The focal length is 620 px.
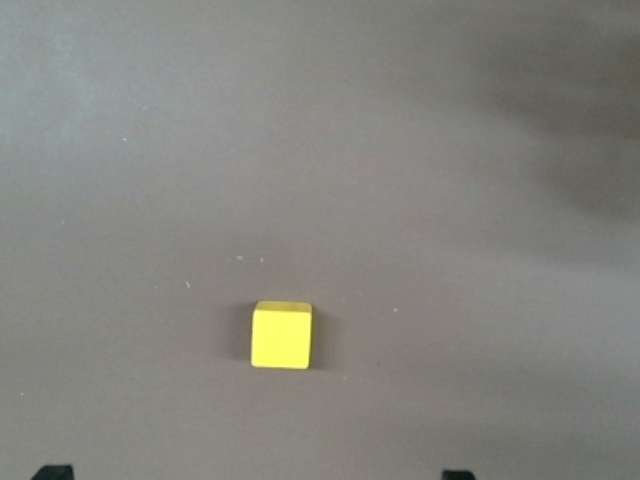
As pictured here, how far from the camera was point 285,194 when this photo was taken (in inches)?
22.17

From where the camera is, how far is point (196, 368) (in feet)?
1.891

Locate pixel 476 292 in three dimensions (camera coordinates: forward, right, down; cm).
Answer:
(56.9, 14.3, 4.8)

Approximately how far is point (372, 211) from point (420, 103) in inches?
4.09

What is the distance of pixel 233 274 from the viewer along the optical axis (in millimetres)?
569

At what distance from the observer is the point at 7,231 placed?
1.860 ft

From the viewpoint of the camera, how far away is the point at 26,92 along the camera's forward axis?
0.557 m

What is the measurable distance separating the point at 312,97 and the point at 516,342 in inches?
11.40

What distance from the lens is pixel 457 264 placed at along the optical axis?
1.862ft

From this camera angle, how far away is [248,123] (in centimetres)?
55.8

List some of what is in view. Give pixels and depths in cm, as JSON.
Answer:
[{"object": "yellow block", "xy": [280, 337], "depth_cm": 52.1}]

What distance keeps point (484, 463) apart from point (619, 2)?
43.0 cm

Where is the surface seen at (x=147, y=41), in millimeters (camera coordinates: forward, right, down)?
(553, -154, -176)

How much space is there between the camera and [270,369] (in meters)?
0.576

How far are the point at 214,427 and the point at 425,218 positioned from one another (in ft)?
0.908
